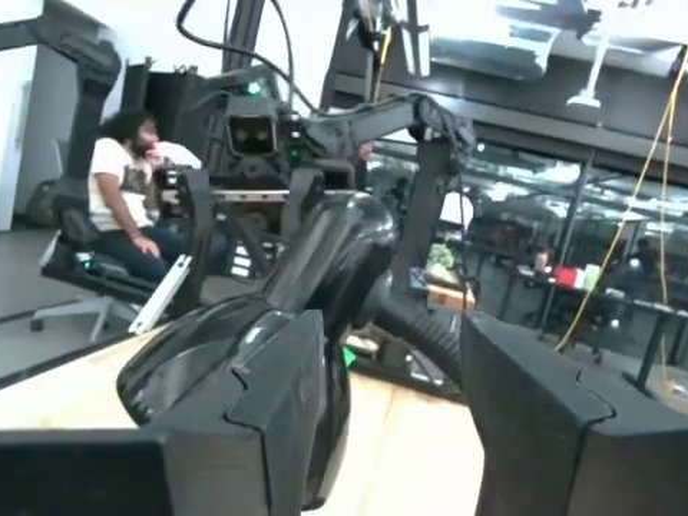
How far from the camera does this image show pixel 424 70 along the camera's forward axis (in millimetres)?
4022

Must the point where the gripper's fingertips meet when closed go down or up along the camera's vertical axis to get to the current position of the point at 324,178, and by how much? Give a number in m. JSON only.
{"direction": "up", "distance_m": 0.091}

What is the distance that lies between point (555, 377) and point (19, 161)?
15.162 feet

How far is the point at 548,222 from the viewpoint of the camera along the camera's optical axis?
4338 millimetres

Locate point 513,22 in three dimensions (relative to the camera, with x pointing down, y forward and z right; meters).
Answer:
(-1.861, 3.607, 1.342)

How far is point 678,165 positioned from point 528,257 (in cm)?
152.1

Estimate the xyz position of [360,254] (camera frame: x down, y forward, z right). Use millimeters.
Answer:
(-2, 247, 9)

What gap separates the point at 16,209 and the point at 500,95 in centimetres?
433.4

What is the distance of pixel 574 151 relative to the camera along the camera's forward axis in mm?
4265

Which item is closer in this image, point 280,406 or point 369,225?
point 280,406

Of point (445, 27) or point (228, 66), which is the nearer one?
point (228, 66)

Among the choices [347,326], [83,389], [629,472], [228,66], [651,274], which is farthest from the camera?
[651,274]

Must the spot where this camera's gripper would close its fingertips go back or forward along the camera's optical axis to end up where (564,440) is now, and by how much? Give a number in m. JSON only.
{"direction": "back", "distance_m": 0.046}

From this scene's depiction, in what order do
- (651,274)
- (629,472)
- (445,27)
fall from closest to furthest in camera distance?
(629,472), (445,27), (651,274)

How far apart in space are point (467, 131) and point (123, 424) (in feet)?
1.882

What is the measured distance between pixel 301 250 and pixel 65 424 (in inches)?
13.60

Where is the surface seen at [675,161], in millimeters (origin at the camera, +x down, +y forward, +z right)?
(-863, 4038, 2962)

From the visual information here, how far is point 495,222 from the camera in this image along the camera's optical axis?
4450 mm

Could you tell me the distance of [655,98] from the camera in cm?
405.3

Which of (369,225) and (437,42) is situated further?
(437,42)

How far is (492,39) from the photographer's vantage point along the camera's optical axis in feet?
12.733

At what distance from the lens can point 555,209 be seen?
4.321m

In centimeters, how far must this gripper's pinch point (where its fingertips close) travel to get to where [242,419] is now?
5.6

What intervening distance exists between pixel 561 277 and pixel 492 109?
1.712 m

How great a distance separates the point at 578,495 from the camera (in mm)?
60

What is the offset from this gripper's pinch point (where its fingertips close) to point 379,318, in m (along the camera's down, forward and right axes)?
(0.015, 0.141, 0.005)

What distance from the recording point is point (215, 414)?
0.061 metres
